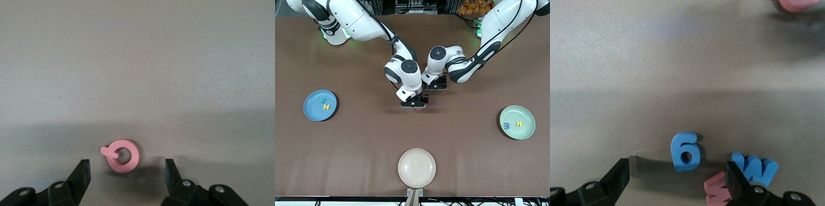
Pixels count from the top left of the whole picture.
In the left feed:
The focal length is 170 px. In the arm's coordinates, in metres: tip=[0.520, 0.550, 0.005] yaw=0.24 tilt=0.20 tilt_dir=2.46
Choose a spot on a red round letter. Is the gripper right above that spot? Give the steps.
Red round letter: at (122, 156)
Going straight down, the gripper lands at: (127, 164)
Error right in the picture ≈ -0.007 m
Error up in the picture ≈ 0.007 m
Picture right, in the arm's axes = (cos(yaw), sin(yaw)) = (cos(0.24), sin(0.24)) = (0.971, 0.238)
Picture up, in the arm's axes = (-sin(yaw), cos(yaw)) = (-0.238, 0.971)
Move = error right · picture right + error up · picture up = -0.007 · (0.971, 0.238) + 0.007 · (-0.238, 0.971) = (-0.008, 0.005) m
New position = tip + move = (0.520, 0.550) + (-0.008, 0.005) = (0.512, 0.555) m
Distance to move = √((-0.008)² + 0.005²) = 0.009 m
Lined up (within 0.02 m)? 0.009 < 0.02, so yes
